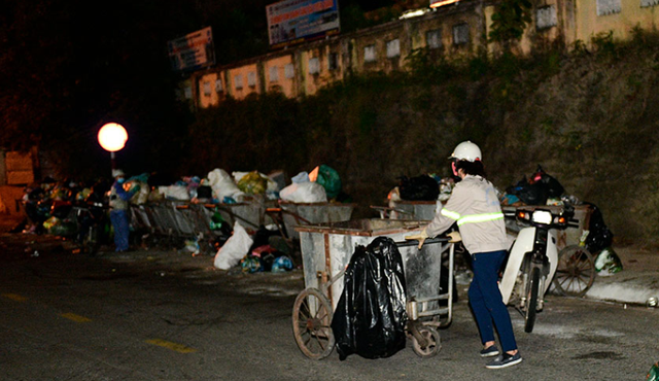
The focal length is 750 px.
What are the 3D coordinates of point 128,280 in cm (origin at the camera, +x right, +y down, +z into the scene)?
(-311, 139, 1154)

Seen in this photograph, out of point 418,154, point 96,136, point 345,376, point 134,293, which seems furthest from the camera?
point 96,136

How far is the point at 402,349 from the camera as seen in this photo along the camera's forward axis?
620cm

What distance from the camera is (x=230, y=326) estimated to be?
7863mm

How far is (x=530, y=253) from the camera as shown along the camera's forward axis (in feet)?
23.0

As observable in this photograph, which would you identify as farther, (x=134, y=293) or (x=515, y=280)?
(x=134, y=293)

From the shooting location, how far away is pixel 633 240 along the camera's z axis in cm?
1174

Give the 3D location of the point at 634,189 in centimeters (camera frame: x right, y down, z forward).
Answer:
(502, -1, 1228)

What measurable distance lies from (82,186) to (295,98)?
7.55 metres

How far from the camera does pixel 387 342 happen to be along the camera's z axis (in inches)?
227

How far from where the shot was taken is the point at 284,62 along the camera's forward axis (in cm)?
2433

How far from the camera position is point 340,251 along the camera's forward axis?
20.9 feet

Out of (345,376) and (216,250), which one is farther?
(216,250)

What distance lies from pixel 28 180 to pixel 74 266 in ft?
55.5

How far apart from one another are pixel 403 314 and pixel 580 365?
4.64ft

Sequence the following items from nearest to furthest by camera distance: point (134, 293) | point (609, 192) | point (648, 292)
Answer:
point (648, 292) → point (134, 293) → point (609, 192)

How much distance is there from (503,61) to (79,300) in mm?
11003

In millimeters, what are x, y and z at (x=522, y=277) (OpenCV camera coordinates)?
(1836, 827, 7109)

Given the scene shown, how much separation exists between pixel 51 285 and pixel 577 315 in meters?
7.58

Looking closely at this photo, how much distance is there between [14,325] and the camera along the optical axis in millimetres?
8266

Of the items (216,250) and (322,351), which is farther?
(216,250)

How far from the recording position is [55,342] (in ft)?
24.3

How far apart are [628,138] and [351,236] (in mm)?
8524
